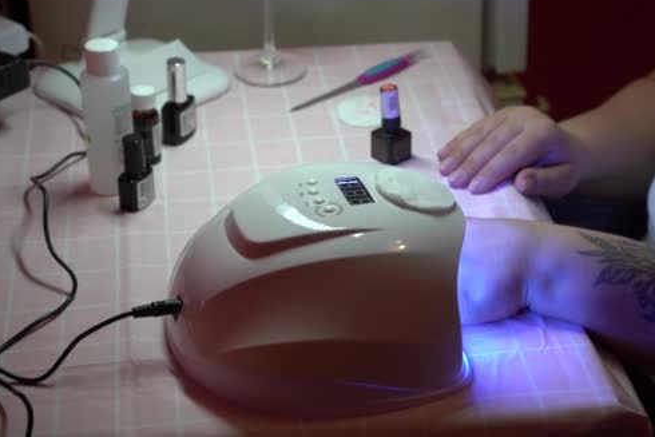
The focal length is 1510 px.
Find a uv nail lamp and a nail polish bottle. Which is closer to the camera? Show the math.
Uv nail lamp: pixel (324, 294), depth ≈ 100.8 cm
Nail polish bottle: pixel (178, 106), depth ≈ 130.3 cm
Depths: 100.8 < 130.3
Answer: uv nail lamp
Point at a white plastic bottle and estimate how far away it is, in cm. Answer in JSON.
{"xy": [104, 112], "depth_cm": 121.7}
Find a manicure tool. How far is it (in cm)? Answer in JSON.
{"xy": [369, 76], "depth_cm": 142.6}
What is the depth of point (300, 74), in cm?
144.3
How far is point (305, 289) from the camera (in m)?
1.011
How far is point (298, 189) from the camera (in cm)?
107.7
